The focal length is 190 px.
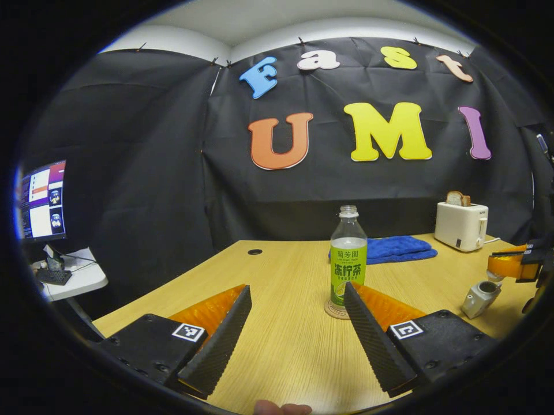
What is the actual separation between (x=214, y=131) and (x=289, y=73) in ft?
1.873

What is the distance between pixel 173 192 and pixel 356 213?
2.701ft

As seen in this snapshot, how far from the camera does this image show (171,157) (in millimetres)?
780

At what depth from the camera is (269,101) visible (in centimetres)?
82.4

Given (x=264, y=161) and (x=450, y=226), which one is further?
(x=264, y=161)

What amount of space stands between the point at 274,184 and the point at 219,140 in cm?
41.6

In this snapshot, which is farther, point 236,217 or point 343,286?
point 236,217

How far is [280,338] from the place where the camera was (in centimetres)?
22.1

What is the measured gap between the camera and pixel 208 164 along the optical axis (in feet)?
2.964

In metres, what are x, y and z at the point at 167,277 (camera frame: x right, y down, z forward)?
(-0.554, 0.385, 0.739)

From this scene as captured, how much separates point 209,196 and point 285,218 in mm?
419

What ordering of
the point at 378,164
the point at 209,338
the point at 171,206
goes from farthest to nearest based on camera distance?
1. the point at 171,206
2. the point at 378,164
3. the point at 209,338

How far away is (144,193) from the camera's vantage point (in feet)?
2.258

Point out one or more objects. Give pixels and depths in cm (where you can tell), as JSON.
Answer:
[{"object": "monitor", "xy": [41, 199]}, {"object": "table", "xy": [283, 358]}, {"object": "teapot", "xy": [479, 297]}, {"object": "bottle", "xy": [348, 257], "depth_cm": 26.3}, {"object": "blue towel", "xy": [396, 248], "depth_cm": 47.5}, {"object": "toaster", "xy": [461, 225]}]

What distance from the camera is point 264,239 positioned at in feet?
2.829

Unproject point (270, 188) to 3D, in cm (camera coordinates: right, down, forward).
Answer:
(-2.8, -9.4, 81.4)

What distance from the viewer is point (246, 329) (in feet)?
0.804

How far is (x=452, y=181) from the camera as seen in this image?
0.534 m
